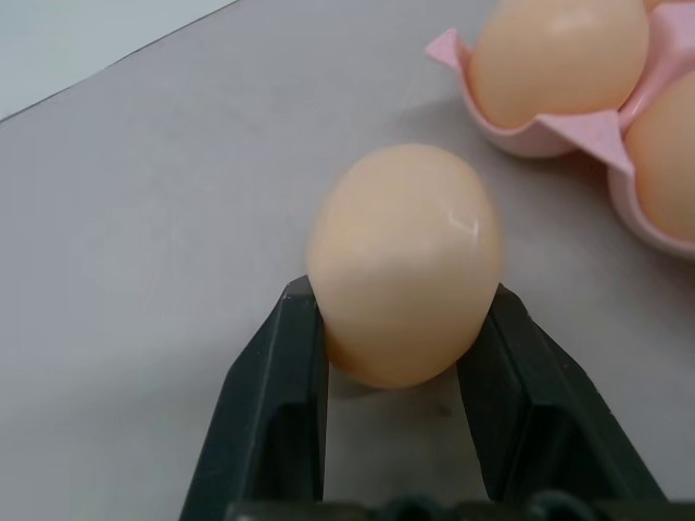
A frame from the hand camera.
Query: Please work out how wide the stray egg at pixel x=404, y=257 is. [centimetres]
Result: Around 3.4 cm.
